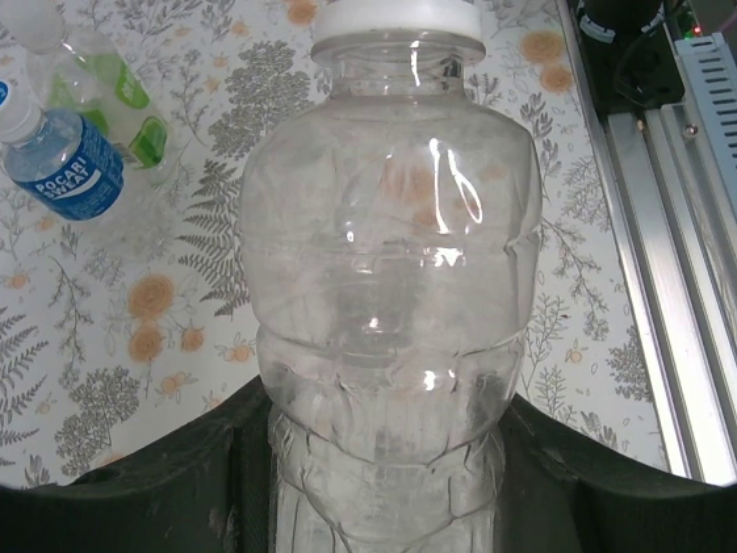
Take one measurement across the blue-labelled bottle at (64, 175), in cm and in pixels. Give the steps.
True size: about 6.2 cm
Edges: (43, 203), (99, 132)
Apparent size = sqrt((99 - 43)^2 + (203 - 132)^2) = 90 px
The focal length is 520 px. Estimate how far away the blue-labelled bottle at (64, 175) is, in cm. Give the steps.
Distance from the camera = focal length * true size / apparent size = 520 * 6.2 / 90 = 35.8 cm
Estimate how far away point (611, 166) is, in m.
0.412
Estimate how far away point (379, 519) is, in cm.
8.9
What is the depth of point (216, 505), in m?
0.086
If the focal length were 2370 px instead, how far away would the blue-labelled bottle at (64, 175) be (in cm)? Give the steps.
Distance from the camera = focal length * true size / apparent size = 2370 * 6.2 / 90 = 163.3 cm
